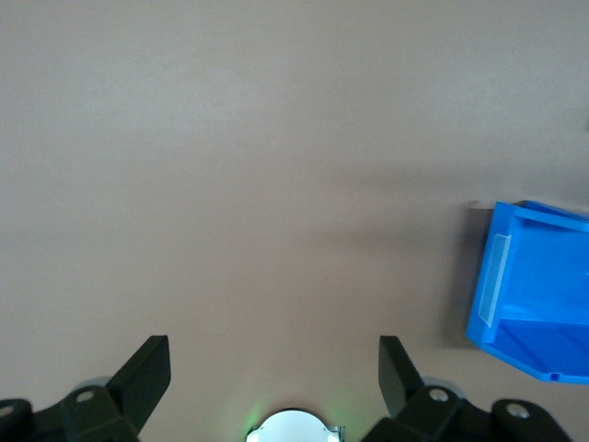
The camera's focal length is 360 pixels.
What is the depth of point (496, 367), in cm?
67.8
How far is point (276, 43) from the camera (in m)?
0.54
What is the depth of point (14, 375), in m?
0.71
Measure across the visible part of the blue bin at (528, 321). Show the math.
True size: about 27.2 cm
Opposite edges: (527, 202), (527, 373)
Size in the image = 373 - 202 = 171 px
